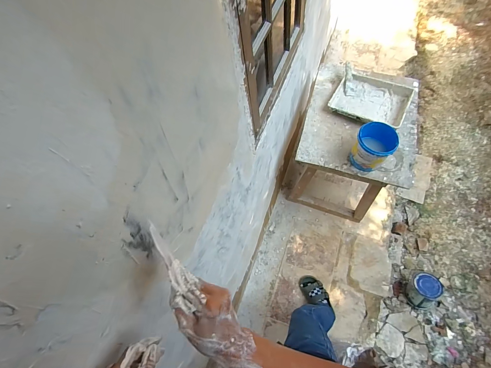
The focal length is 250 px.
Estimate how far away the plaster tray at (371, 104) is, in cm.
129.4
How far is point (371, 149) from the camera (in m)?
1.040
